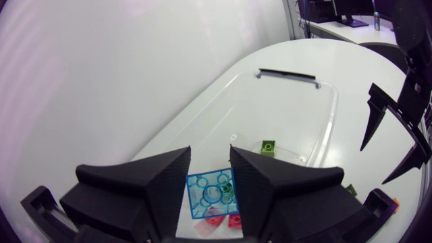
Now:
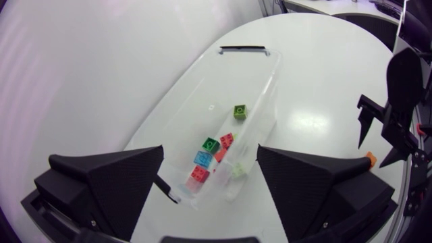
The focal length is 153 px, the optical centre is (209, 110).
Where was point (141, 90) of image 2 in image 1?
[153, 103]
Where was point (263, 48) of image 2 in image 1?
[314, 78]
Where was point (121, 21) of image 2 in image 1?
[141, 23]
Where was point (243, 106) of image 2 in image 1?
[272, 143]
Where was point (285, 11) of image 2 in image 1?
[309, 35]
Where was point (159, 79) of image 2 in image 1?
[175, 94]
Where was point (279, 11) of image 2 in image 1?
[303, 36]
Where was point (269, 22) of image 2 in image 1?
[297, 46]
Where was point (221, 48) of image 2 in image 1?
[259, 70]
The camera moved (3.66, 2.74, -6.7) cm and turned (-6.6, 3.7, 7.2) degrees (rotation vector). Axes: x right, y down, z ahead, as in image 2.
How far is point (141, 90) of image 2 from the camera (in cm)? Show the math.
Same point in image 1: (153, 103)
Lens distortion: too large to triangulate
Estimated depth ≈ 57.1 cm
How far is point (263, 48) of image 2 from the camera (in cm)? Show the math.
Same point in image 1: (314, 78)
Lens distortion: too large to triangulate
Estimated depth ≈ 25.8 cm
